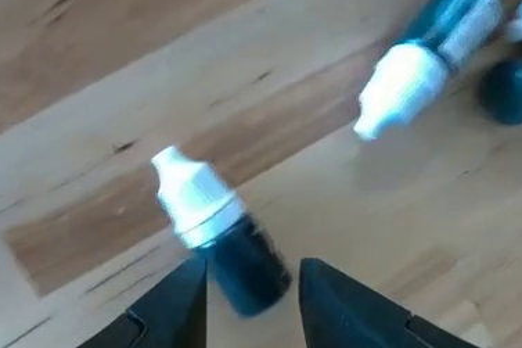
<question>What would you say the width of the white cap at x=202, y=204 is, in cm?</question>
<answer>1.7 cm</answer>
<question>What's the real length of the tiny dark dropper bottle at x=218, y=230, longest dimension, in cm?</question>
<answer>5.1 cm</answer>
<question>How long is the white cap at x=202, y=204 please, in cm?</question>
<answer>2.8 cm</answer>
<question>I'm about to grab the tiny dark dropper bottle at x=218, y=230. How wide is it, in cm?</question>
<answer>1.8 cm</answer>
